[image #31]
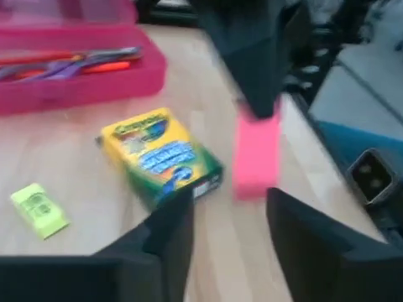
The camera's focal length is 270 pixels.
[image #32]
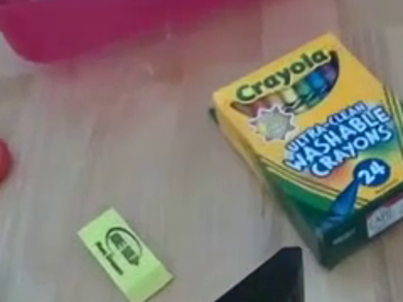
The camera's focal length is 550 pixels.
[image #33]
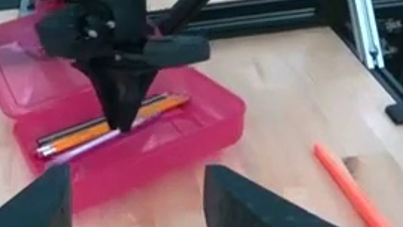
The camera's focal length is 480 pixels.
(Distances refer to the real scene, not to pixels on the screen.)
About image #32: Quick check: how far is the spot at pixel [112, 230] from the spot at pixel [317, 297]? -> 10.0 cm
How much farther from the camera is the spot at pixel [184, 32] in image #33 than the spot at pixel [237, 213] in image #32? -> 42.1 cm
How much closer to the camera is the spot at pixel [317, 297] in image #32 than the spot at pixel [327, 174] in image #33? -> 26.8 cm
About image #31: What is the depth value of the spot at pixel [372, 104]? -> 218.4 cm
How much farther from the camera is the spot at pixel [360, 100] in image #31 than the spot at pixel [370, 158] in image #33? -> 170.9 cm
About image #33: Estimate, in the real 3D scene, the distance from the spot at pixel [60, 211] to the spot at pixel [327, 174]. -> 42.9 cm
